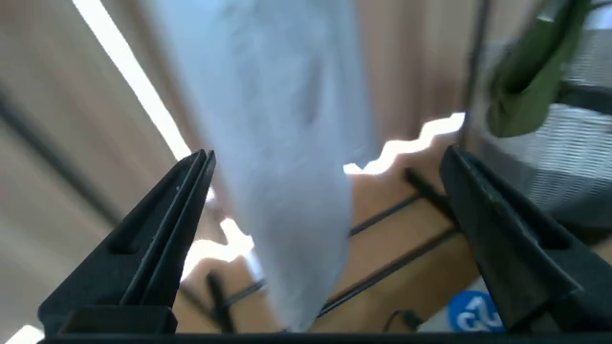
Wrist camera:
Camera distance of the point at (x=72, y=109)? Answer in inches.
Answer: About 25.1 inches
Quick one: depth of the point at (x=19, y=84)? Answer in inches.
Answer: About 22.3 inches
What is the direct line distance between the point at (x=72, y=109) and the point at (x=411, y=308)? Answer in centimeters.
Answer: About 89.8 centimeters
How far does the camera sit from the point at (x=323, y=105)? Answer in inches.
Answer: About 18.2 inches
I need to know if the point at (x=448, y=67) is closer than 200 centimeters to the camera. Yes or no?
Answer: Yes
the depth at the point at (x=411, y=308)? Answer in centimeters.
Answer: About 79.1 centimeters
